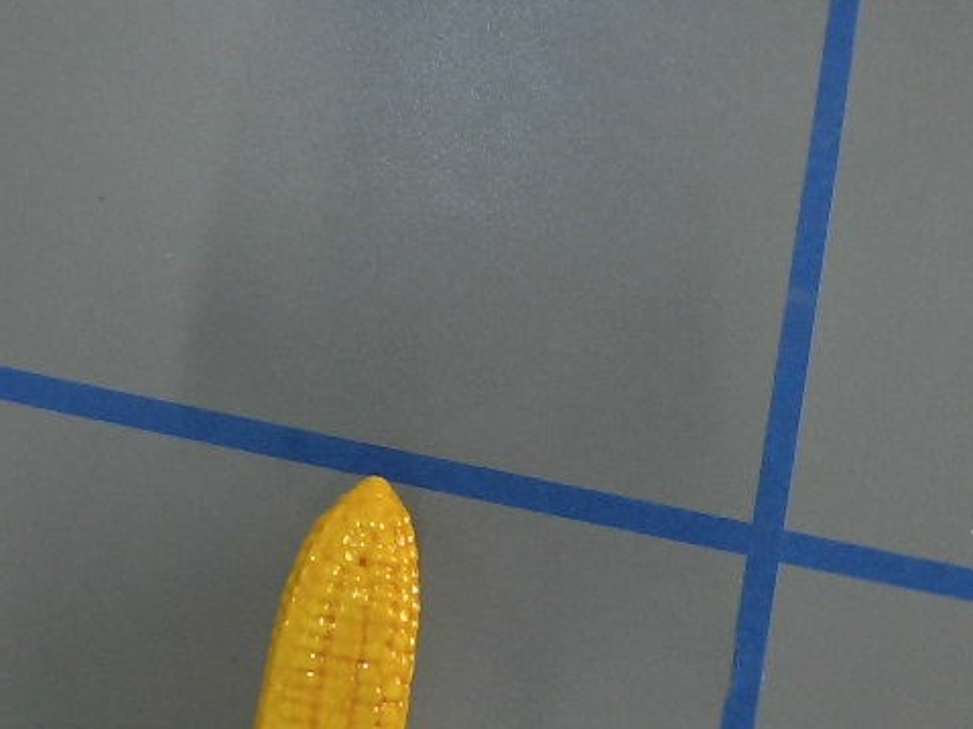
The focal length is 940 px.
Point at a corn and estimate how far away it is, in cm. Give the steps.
Position in the image: (342, 660)
Edge pixels: (274, 632), (413, 653)
Size in pixels = sqrt((413 - 274)^2 + (653 - 632)^2) = 141 px
Actual size: about 3.7 cm
Distance = focal length * actual size / size in pixels = 940 * 3.7 / 141 = 24.7 cm
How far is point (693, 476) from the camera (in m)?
0.29
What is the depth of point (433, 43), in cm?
30.5
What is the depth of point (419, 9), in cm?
30.6
